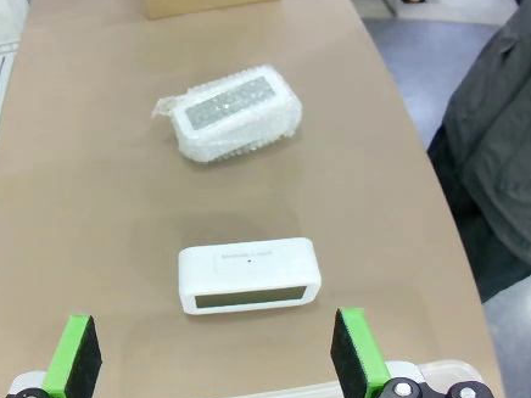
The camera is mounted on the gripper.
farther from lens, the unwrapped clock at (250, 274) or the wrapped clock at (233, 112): wrapped clock
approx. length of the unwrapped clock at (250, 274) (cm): 13
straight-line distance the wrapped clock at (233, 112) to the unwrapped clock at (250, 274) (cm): 21
